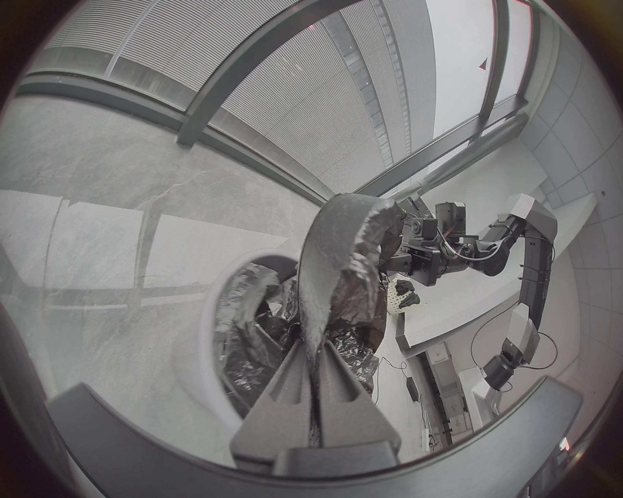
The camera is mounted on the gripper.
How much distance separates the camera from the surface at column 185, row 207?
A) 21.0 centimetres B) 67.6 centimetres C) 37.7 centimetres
C
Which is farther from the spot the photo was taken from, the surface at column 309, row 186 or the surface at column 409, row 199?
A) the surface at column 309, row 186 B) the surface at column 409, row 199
B
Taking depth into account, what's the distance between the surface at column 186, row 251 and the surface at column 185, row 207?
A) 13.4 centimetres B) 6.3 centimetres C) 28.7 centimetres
A
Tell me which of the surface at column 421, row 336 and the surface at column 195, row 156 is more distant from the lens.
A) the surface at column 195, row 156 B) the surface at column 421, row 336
B
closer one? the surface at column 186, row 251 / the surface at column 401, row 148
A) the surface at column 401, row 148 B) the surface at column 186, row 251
B
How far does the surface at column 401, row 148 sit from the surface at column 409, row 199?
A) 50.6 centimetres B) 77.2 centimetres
A
